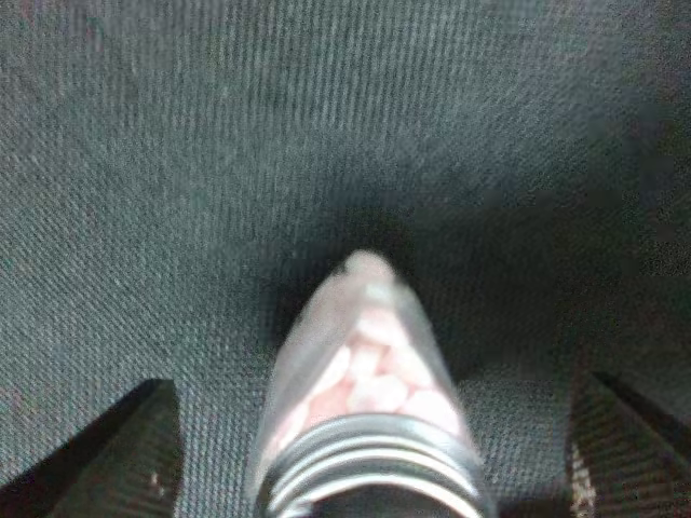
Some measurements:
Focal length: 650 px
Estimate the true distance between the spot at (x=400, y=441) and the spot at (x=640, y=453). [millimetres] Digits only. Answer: 35
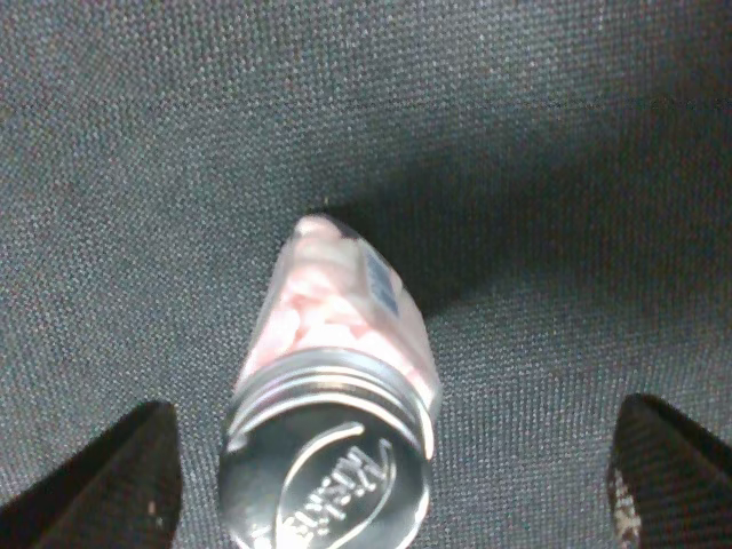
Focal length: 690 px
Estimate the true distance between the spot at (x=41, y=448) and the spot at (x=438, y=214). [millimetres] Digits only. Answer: 123
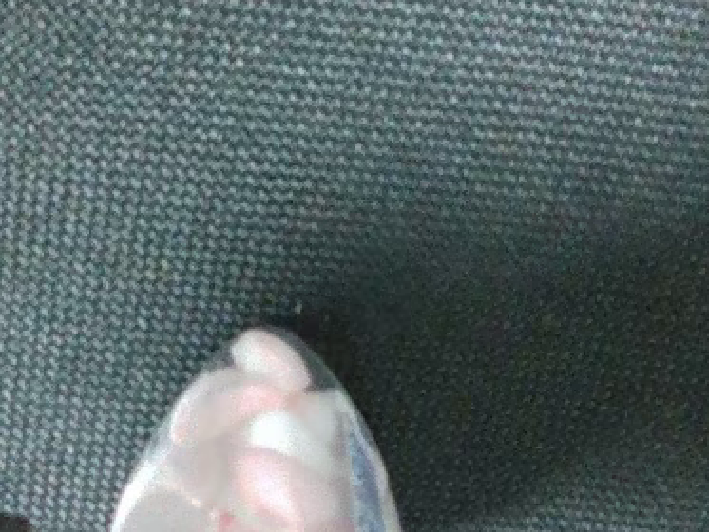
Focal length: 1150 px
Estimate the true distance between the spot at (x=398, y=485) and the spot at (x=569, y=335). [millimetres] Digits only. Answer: 34
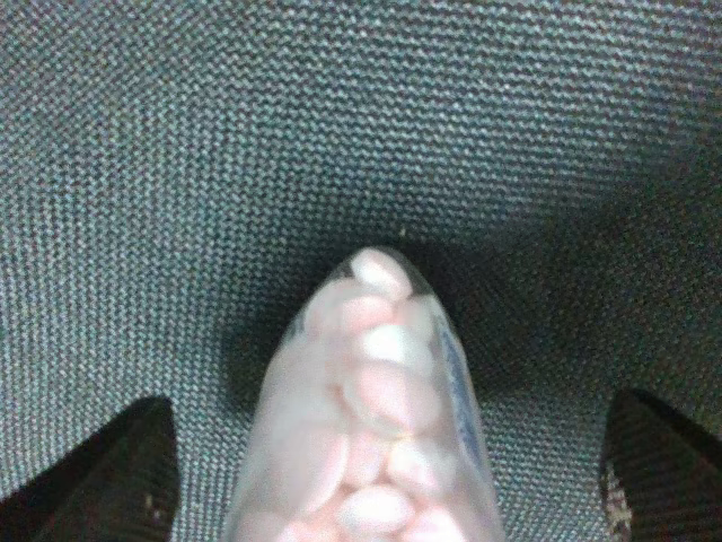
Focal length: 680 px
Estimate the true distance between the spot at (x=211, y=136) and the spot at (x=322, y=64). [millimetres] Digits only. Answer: 22
